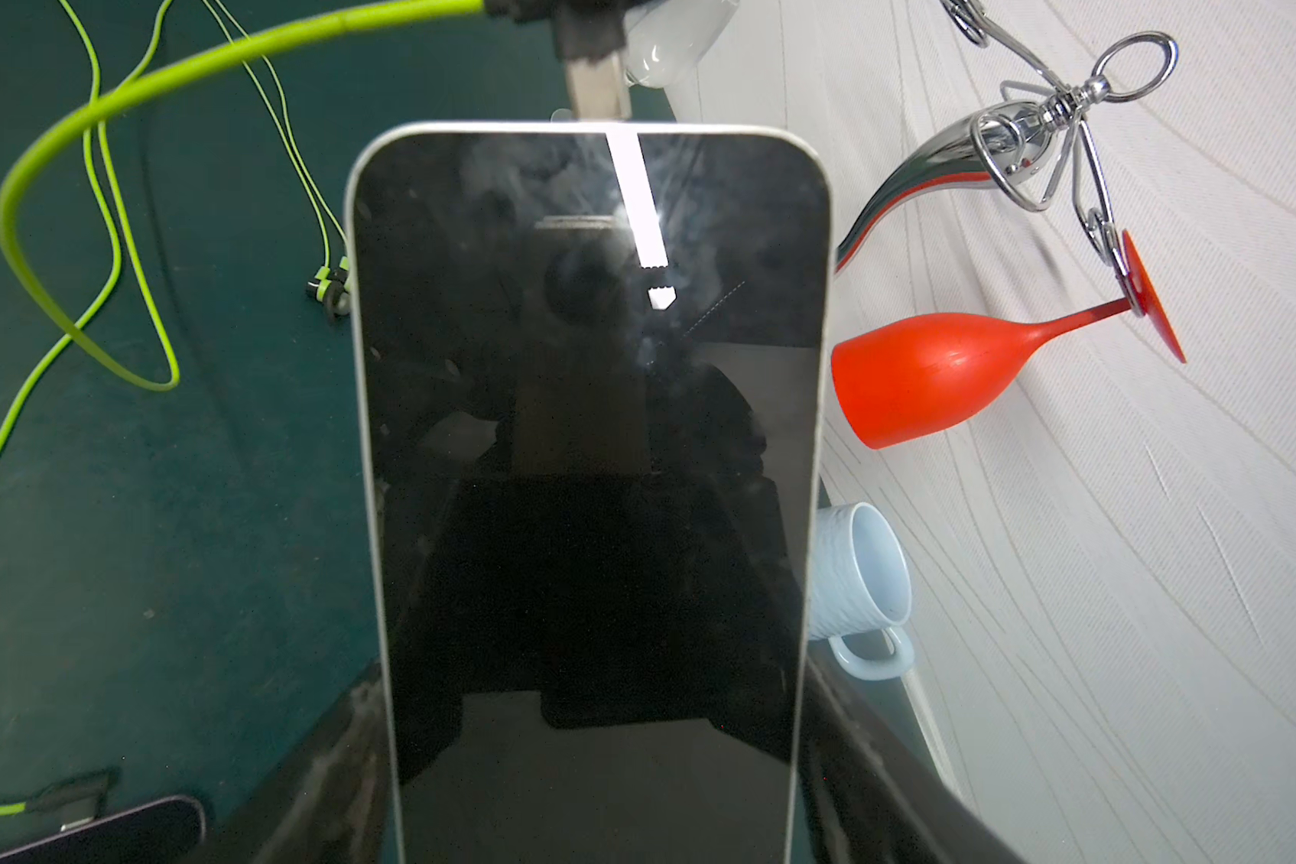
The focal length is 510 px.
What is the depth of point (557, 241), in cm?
7.6
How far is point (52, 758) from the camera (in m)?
0.183
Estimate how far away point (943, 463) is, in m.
0.504
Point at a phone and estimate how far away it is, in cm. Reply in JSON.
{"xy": [593, 269], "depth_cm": 7.6}
